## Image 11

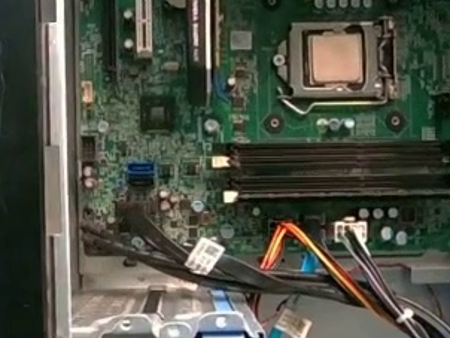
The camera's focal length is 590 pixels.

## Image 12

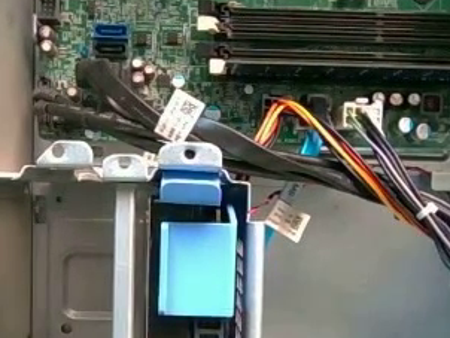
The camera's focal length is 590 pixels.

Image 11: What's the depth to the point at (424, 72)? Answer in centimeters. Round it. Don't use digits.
thirty-eight centimetres
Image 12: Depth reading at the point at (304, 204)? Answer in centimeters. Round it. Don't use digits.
thirty-three centimetres
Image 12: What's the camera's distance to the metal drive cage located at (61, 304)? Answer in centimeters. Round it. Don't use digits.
thirty-one centimetres
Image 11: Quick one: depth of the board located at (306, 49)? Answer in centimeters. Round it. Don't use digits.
thirty-seven centimetres
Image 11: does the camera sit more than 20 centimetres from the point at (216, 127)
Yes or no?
yes
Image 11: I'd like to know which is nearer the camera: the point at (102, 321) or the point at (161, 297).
the point at (102, 321)
